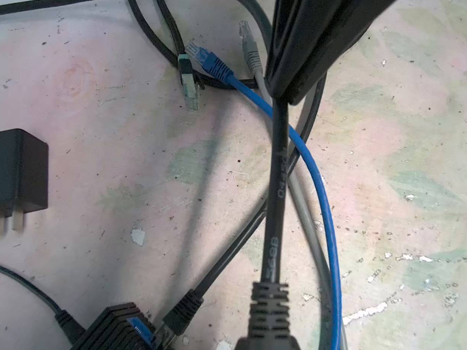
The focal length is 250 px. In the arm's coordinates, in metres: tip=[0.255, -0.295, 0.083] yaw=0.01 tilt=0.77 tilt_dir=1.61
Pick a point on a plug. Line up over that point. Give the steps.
Plug: at (8, 156)
Where the gripper would land: (262, 347)
Gap right in the picture ~ -0.171 m
Gap up in the picture ~ 0.099 m
Picture right, in the arm's axes = (cos(yaw), sin(yaw)) = (cos(0.01), sin(0.01)) = (1.000, 0.010)
Picture up, in the arm's axes = (-sin(yaw), cos(yaw)) = (-0.010, 1.000)
Move = gap right * picture right + gap up * picture up = -0.171 * (1.000, 0.010) + 0.099 * (-0.010, 1.000) = (-0.172, 0.097) m
Target = tip + move = (0.255, -0.295) + (-0.172, 0.097) = (0.083, -0.198) m
Distance to move = sqrt((-0.172)**2 + 0.097**2) = 0.197 m
Lined up to begin with (within 0.02 m)? 0.197 >= 0.02, so no
